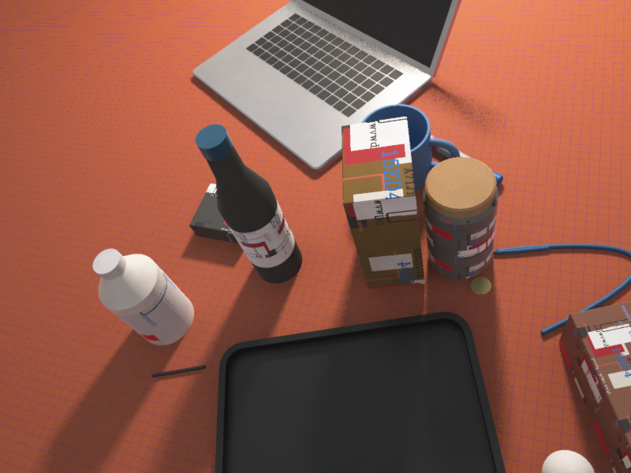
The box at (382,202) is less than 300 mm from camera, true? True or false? False.
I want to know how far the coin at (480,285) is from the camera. 602 mm.
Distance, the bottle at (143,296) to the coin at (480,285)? 368 mm.
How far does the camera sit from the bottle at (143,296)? 571 mm.
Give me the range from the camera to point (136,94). 935 mm.
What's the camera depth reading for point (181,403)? 606 mm.
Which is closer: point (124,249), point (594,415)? Point (594,415).
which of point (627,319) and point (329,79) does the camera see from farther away Point (329,79).
